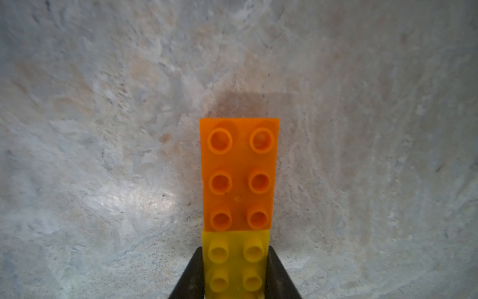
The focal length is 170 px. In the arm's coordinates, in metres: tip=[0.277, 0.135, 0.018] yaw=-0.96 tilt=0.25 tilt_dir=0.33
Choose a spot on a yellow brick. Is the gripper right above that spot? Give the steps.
Yellow brick: at (235, 239)
Going straight down, the gripper lands at: (233, 253)
Error right in the image ≈ 0.000 m
Error up in the image ≈ 0.019 m
Image right, in the arm's axes = (cos(yaw), sin(yaw)) = (cos(-0.96), sin(-0.96)) = (0.574, -0.819)
Image up, in the arm's axes = (-sin(yaw), cos(yaw)) = (0.819, 0.574)
Move = error right × image right + error up × image up = 0.000 × (0.574, -0.819) + 0.019 × (0.819, 0.574) = (0.016, 0.011) m
Goal = tip + move = (0.277, 0.135) + (0.016, 0.011) = (0.293, 0.146) m
Distance to move = √(0.016² + 0.011²) = 0.019 m
Lined up (within 0.02 m)? 0.019 < 0.02, so yes
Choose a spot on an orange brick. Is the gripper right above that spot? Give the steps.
Orange brick: at (239, 171)
Going straight down, the gripper lands at: (233, 253)
Error right in the image ≈ 0.001 m
Error up in the image ≈ 0.050 m
Image right, in the arm's axes = (cos(yaw), sin(yaw)) = (cos(-0.96), sin(-0.96)) = (0.574, -0.819)
Image up, in the arm's axes = (-sin(yaw), cos(yaw)) = (0.819, 0.574)
Move = error right × image right + error up × image up = 0.001 × (0.574, -0.819) + 0.050 × (0.819, 0.574) = (0.042, 0.028) m
Goal = tip + move = (0.277, 0.135) + (0.042, 0.028) = (0.319, 0.163) m
Distance to move = √(0.042² + 0.028²) = 0.050 m
Lined up (within 0.02 m)? 0.050 ≥ 0.02, so no
